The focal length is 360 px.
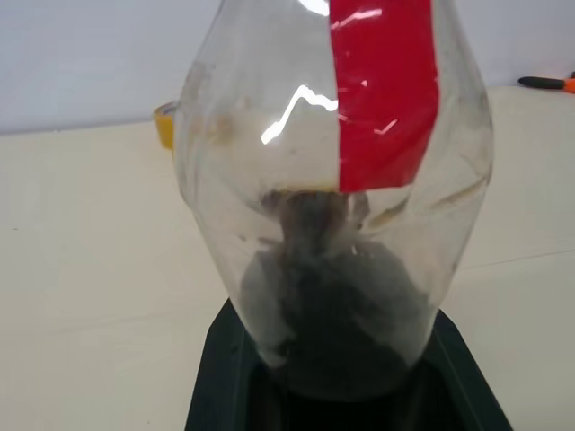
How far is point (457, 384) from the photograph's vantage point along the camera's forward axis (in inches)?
2.39

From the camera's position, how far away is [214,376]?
0.060m

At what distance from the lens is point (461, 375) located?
62mm

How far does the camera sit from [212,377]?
0.195ft

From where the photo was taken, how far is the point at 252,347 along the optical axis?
65 mm

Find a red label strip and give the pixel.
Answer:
(384, 99)

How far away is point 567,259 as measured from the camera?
202 mm
